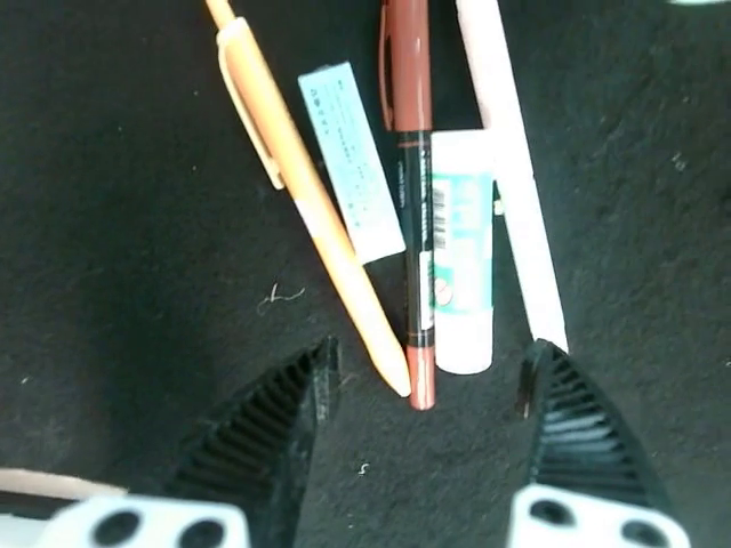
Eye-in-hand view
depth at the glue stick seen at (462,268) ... 0.18 m
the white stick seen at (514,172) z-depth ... 0.18 m
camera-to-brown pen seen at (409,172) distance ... 0.17 m
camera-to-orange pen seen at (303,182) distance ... 0.17 m
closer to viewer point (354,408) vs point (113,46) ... point (113,46)
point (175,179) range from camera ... 0.17 m
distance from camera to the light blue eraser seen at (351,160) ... 0.17 m
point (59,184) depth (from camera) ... 0.16 m
